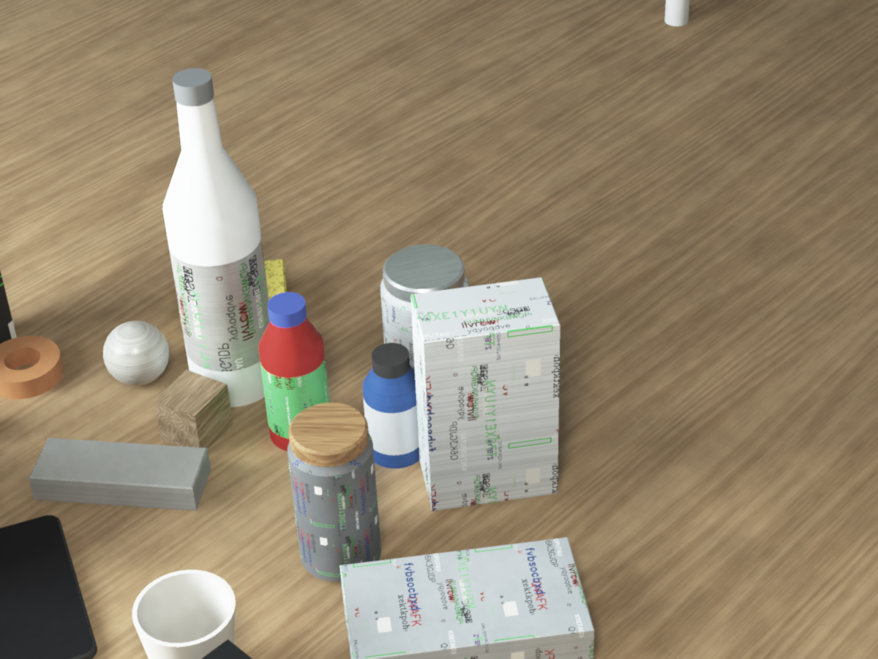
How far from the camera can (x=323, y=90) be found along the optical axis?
6.029 feet

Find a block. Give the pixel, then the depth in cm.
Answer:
(193,411), 133.7 cm

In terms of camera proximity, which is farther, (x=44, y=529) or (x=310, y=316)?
(x=310, y=316)

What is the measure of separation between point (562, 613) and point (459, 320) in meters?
0.227

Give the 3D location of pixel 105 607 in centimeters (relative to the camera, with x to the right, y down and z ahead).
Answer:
(-25.1, 20.9, 122.8)

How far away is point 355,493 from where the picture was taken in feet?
3.885

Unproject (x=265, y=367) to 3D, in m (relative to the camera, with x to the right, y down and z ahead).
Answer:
(-0.140, 0.030, 1.315)

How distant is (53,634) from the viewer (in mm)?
1198

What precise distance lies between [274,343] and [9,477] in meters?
0.253

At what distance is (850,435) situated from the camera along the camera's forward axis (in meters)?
1.352

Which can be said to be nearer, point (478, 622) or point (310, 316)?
point (478, 622)

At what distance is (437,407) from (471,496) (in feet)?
0.327

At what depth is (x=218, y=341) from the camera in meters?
1.363

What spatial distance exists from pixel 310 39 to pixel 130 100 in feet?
0.772

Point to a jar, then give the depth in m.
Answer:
(334,489), 1.174 m

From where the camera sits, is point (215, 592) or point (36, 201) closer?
point (215, 592)

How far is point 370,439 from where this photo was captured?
3.917 ft

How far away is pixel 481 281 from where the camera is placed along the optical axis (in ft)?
5.053

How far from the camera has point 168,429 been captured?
1362 millimetres
